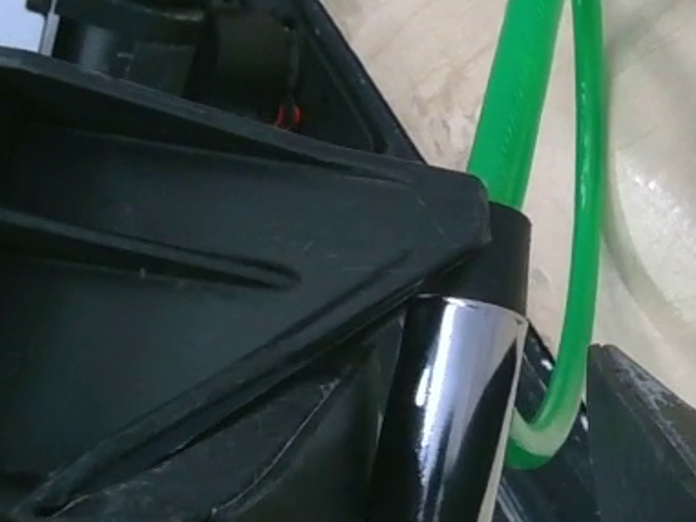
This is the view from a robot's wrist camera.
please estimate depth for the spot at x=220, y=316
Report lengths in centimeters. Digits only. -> 12.6
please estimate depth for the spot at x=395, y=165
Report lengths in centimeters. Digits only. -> 13.5
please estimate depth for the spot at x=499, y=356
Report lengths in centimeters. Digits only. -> 13.1
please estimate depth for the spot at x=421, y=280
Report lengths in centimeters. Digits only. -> 12.9
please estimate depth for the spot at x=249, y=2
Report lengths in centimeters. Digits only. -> 50.6
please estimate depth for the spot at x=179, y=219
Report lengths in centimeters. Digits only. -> 13.0
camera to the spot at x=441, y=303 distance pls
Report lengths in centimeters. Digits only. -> 13.0
